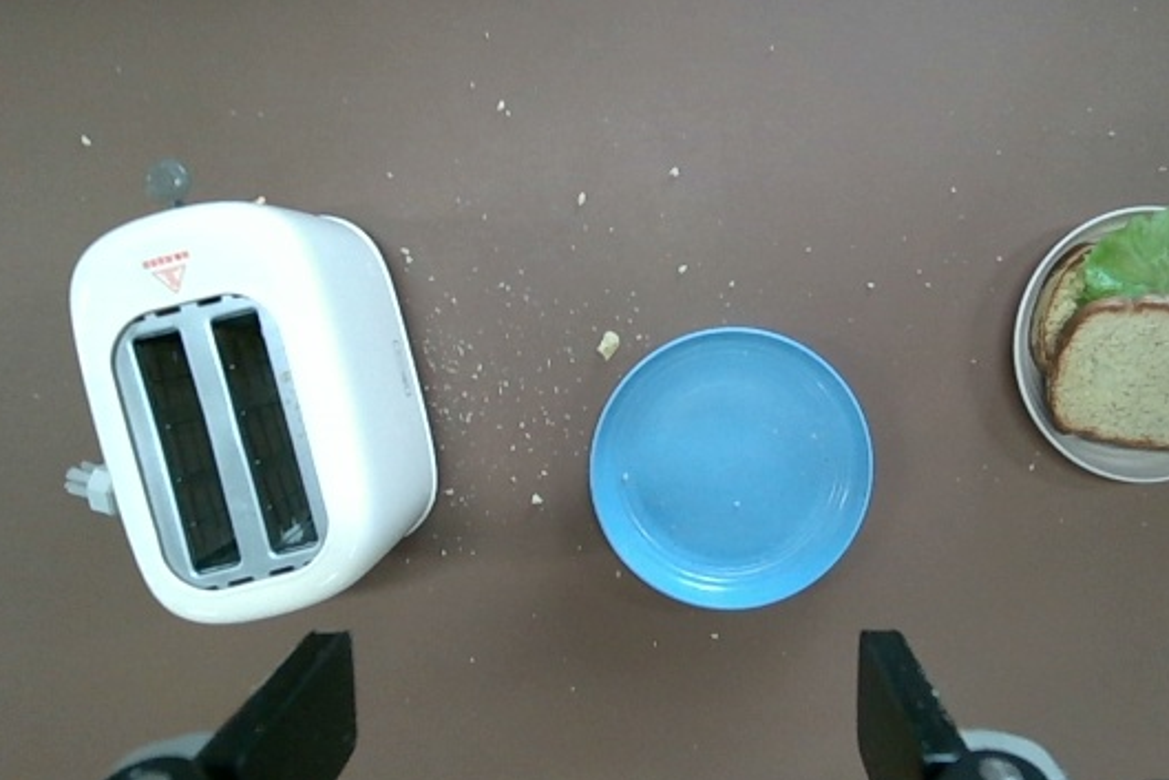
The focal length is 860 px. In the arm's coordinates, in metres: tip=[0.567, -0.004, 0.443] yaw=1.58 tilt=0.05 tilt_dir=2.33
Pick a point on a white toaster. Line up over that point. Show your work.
White toaster: at (250, 381)
Going straight down, the gripper lands at: (628, 381)
Error right in the image ~ -0.200 m
Error up in the image ~ 0.021 m
Image right, in the arm's axes = (cos(yaw), sin(yaw)) = (cos(1.58), sin(1.58)) = (-0.009, 1.000)
Image up, in the arm's axes = (-sin(yaw), cos(yaw)) = (-1.000, -0.009)
Move = error right * image right + error up * image up = -0.200 * (-0.009, 1.000) + 0.021 * (-1.000, -0.009) = (-0.019, -0.200) m
New position = tip + move = (0.567, -0.004) + (-0.019, -0.200) = (0.548, -0.204) m
Length of the move = sqrt((-0.019)**2 + (-0.200)**2) = 0.201 m
Lined up to begin with (within 0.02 m)? 0.201 >= 0.02, so no
